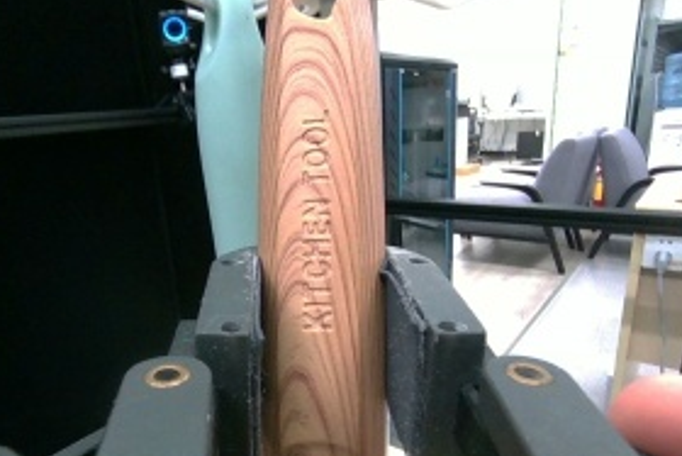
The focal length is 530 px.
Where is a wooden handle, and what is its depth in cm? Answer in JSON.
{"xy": [320, 213], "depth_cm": 9.5}
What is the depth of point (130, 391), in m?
0.068
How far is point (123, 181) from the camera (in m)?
1.258
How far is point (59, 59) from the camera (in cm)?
109.4
